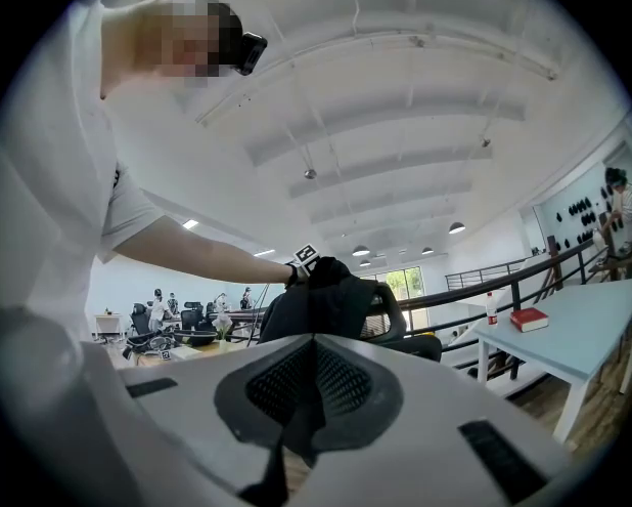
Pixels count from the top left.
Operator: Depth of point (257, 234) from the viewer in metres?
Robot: 2.56 metres.
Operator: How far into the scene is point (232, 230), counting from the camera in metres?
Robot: 2.14 metres.
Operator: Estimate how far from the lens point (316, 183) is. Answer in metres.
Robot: 3.44 metres.
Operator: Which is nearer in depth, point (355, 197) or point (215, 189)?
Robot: Point (215, 189).
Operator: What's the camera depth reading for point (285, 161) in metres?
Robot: 2.68 metres.
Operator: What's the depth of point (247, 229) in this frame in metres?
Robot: 2.35 metres.
